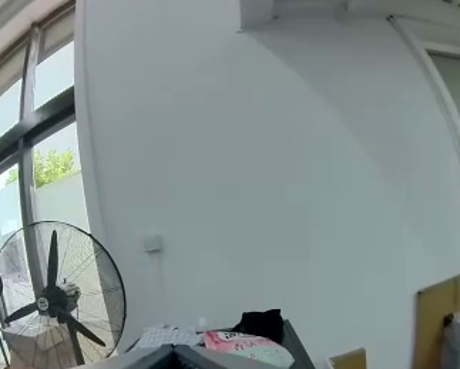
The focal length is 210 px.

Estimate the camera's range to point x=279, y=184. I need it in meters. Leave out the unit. 1.38
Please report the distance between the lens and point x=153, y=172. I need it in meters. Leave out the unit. 1.40
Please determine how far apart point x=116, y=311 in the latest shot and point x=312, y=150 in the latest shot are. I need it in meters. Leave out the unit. 1.56
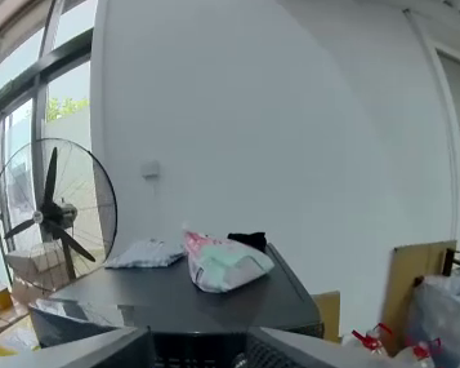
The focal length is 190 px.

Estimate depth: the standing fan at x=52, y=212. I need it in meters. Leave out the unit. 0.87
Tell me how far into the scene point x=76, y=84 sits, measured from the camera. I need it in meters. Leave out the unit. 1.70
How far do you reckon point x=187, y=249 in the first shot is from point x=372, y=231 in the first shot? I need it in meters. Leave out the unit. 1.20
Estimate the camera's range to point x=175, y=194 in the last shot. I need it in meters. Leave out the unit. 1.27
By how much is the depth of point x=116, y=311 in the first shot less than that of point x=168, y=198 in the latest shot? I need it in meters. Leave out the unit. 0.32
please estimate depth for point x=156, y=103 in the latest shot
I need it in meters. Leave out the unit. 1.31
